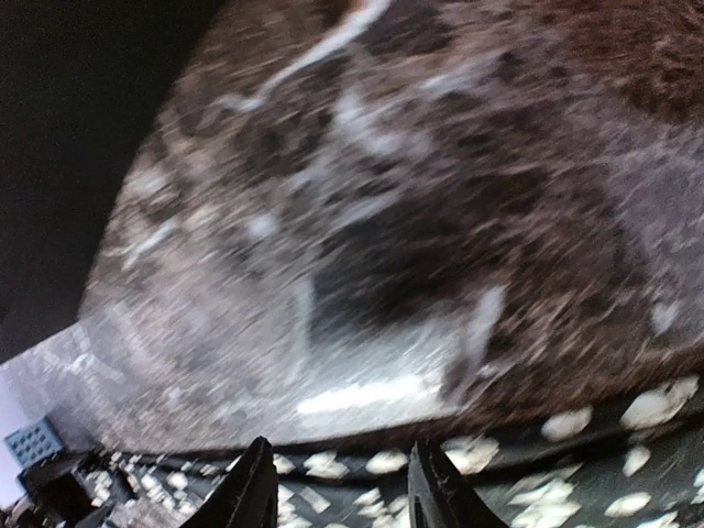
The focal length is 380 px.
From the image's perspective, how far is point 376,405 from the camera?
11.4 centimetres

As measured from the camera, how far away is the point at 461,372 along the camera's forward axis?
0.096 m

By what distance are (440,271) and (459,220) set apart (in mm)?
14

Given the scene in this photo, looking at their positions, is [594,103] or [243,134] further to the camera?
[243,134]

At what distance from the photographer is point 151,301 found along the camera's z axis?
15.0 centimetres

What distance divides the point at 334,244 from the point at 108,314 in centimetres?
14.8

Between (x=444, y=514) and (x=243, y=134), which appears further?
(x=243, y=134)

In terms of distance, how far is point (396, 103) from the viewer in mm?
80

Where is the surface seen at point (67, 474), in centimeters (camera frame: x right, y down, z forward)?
(-29.0, 22.2, 28.2)

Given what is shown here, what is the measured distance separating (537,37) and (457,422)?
0.339 ft

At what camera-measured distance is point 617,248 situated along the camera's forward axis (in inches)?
2.70

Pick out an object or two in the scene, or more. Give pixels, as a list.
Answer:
- tie (550, 484)

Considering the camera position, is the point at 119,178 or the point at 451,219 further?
the point at 119,178

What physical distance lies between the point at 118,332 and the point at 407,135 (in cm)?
17.8

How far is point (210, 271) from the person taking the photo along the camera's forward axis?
0.125 m

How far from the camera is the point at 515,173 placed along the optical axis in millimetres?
74

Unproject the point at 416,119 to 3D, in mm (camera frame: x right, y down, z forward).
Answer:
(17, -33, 80)

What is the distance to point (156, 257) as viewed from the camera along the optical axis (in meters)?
0.137
